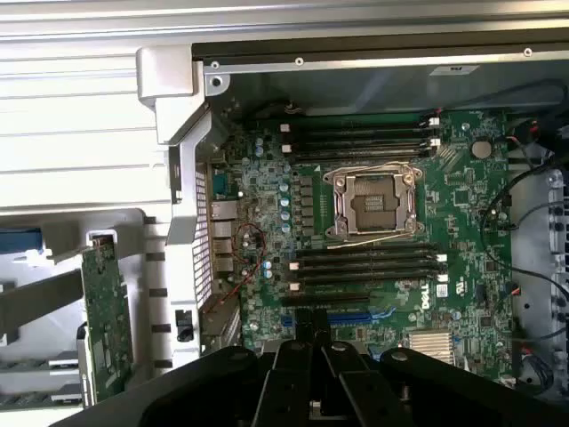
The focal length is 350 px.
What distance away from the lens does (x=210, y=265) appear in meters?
0.317

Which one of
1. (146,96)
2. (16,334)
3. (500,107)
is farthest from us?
(16,334)

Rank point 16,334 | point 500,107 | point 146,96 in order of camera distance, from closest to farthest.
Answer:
point 146,96, point 500,107, point 16,334

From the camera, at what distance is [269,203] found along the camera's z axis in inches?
14.07

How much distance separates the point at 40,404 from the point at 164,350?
0.444 feet

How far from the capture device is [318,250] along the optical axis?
0.356 m

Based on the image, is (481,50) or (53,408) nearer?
(481,50)

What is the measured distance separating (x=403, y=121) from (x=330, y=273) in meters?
0.172

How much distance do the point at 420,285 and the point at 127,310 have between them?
0.304 meters

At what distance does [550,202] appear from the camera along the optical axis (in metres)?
0.348

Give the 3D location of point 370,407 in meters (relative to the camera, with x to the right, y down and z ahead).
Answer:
(0.018, 0.040, 0.074)

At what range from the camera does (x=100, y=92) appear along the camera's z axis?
0.371 m

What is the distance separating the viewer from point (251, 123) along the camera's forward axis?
35.5 cm

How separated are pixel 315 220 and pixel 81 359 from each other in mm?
247

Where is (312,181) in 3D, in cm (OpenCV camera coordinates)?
(2.9, -3.7, 35.7)

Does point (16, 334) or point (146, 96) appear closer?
point (146, 96)

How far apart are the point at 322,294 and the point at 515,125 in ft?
0.864

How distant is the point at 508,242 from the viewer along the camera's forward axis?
0.359 m

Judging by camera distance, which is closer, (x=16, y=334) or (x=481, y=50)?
(x=481, y=50)

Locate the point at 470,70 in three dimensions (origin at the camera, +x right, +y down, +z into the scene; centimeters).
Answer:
(13.2, -10.4, 24.4)

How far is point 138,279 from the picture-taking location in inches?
14.79

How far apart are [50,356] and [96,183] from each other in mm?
191

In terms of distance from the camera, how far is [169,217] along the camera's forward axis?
0.376 metres
